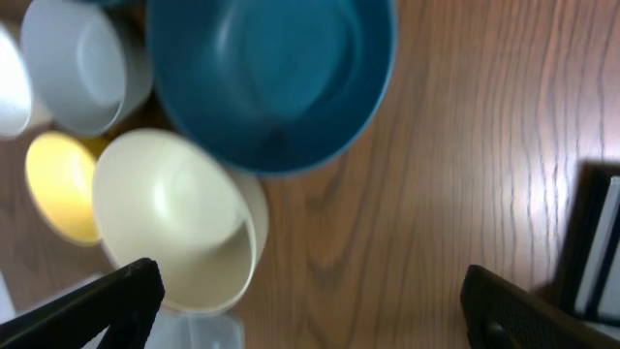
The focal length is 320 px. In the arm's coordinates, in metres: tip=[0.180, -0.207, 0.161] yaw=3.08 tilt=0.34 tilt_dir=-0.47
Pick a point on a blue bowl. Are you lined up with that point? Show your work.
Blue bowl: at (272, 66)
Going straight down, the gripper lands at: (374, 157)
Gap right in the image ≈ -0.086 m
Gap up in the image ≈ 0.070 m
Image right, in the arm's axes = (cos(yaw), sin(yaw)) = (cos(3.08), sin(3.08)) = (-0.998, 0.062)
Image up, in the arm's axes = (-sin(yaw), cos(yaw)) = (-0.062, -0.998)
Move = gap right × image right + gap up × image up = -0.086 × (-0.998, 0.062) + 0.070 × (-0.062, -0.998) = (0.081, -0.075) m
Goal = tip + move = (0.180, -0.207) + (0.081, -0.075) = (0.261, -0.282) m
Length of the move = √(0.081² + (-0.075)²) = 0.110 m
Lined up (within 0.02 m)? 0.110 ≥ 0.02, so no
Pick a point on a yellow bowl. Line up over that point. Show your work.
Yellow bowl: at (61, 158)
Going straight down, the gripper lands at: (374, 157)
Gap right in the image ≈ -0.341 m
Gap up in the image ≈ -0.025 m
Image right, in the arm's axes = (cos(yaw), sin(yaw)) = (cos(3.08), sin(3.08)) = (-0.998, 0.062)
Image up, in the arm's axes = (-sin(yaw), cos(yaw)) = (-0.062, -0.998)
Move = gap right × image right + gap up × image up = -0.341 × (-0.998, 0.062) + (-0.025) × (-0.062, -0.998) = (0.342, 0.004) m
Goal = tip + move = (0.180, -0.207) + (0.342, 0.004) = (0.522, -0.203) m
Length of the move = √(0.342² + 0.004²) = 0.342 m
Lined up already (within 0.02 m)? 0.342 ≥ 0.02, so no
